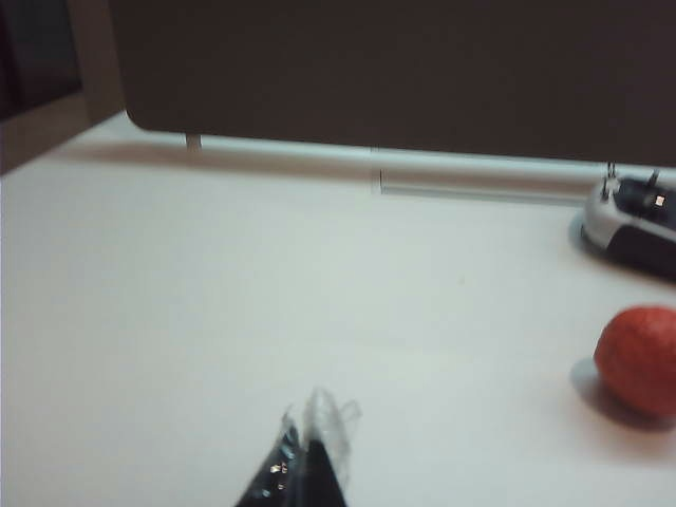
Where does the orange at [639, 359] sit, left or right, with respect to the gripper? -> Right, no doubt.
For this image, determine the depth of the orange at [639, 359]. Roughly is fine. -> Maybe 32cm.
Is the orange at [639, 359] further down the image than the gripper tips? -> No.
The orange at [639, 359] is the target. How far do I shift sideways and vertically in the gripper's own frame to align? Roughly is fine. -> Go 20cm to the right and 13cm down.
